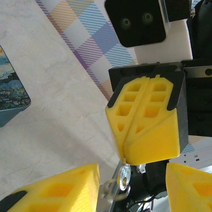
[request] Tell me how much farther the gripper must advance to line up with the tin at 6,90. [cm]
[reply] 16.9 cm
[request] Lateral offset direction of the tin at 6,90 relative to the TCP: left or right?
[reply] Left
